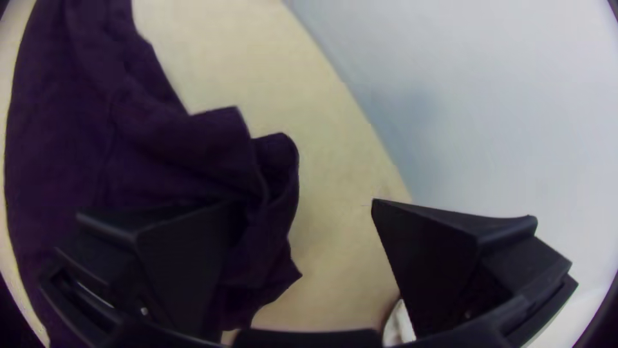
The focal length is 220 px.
[request] Is the camera more than 90 cm away from the point at column 407, row 169? Reply YES or NO.
[reply] NO
[request] Find the depth of the point at column 479, row 129. A rough figure will do. Answer in a sentence.
[reply] That's 27 cm.
[request] Looking at this photo, what's the depth of the point at column 443, row 122? A rough figure will do. Tell me briefly.
[reply] Around 31 cm.
[request] Does the point at column 477, row 193 lie farther from the camera than the point at column 259, row 306? Reply YES or NO.
[reply] YES
[request] Find the depth of the point at column 284, row 83. A rough figure will do. Answer in a sentence.
[reply] It's 21 cm away.
